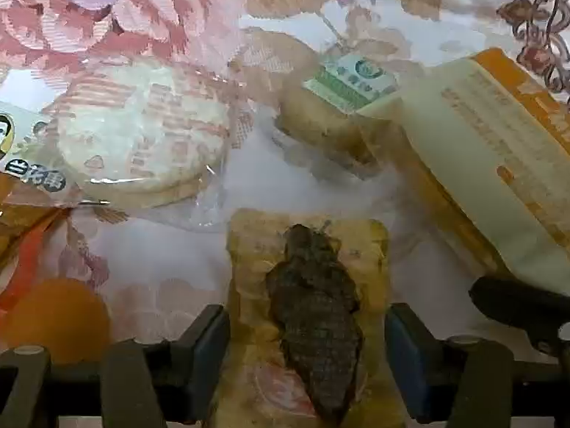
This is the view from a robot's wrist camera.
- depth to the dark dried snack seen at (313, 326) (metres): 0.148
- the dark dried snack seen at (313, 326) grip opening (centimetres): 2.4
